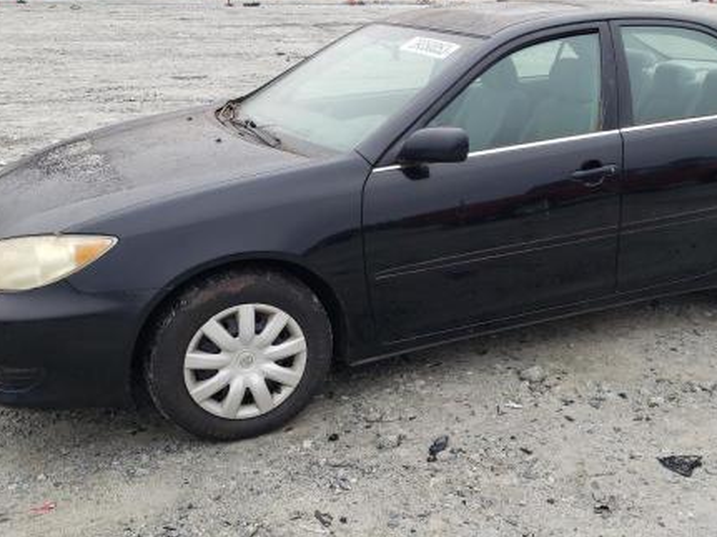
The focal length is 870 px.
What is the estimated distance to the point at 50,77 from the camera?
45.8 feet

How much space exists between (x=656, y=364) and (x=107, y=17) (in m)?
26.3

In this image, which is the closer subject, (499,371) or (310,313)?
(310,313)

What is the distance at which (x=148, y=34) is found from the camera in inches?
856

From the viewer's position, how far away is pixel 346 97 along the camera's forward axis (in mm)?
4131

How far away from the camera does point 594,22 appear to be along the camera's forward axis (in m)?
4.02

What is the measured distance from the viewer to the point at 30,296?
125 inches

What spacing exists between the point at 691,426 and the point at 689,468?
1.07 feet

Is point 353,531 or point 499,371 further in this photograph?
point 499,371

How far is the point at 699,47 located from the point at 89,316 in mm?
3132

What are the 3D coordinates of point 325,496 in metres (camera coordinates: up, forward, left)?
(-0.83, 3.22, 0.12)

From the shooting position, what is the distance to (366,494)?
10.6 feet

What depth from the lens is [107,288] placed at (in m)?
3.18

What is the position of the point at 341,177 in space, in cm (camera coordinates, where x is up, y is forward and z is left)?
(36, 348, 7)

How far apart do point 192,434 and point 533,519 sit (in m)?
1.37

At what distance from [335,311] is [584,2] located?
7.16 feet

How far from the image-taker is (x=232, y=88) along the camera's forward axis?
1271cm

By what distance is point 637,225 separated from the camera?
4.00 metres

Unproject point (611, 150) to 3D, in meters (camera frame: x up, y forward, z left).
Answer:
(0.53, 3.88, -1.14)

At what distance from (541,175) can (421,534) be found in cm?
161

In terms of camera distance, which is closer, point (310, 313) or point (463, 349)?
point (310, 313)
